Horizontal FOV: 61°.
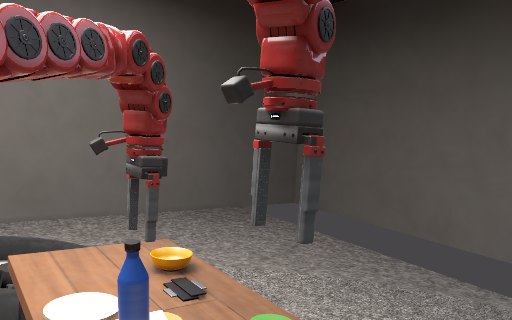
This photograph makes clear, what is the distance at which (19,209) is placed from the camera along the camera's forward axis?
484.4cm

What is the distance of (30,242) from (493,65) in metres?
4.478

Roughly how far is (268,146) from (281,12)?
0.167 m

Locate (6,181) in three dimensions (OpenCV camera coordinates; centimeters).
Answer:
(-269.7, 23.2, 474.4)

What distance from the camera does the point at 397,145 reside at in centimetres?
548.4

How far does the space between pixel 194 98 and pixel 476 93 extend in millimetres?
3415

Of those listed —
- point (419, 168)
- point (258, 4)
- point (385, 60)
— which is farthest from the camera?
point (385, 60)

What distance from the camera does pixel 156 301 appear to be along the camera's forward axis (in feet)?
3.362

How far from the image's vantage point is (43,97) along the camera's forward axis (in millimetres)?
4869

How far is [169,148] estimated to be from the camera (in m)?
5.786

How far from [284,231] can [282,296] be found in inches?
77.90

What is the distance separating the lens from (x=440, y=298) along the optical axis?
130.74 inches

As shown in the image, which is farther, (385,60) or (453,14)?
(385,60)

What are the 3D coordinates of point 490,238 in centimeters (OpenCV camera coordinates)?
(242.5, 81.2, 453.9)

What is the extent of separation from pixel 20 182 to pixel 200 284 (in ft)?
14.579

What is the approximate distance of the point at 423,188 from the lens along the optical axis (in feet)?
17.000

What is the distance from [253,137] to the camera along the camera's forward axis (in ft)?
21.442

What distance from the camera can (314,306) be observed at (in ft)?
9.943

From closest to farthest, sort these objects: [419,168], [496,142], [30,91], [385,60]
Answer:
[496,142]
[30,91]
[419,168]
[385,60]

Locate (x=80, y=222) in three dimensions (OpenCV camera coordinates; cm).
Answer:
(-199.4, 71.0, 498.7)

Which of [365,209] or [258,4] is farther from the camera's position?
[365,209]

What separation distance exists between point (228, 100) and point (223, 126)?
578.6cm

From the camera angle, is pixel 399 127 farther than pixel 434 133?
Yes
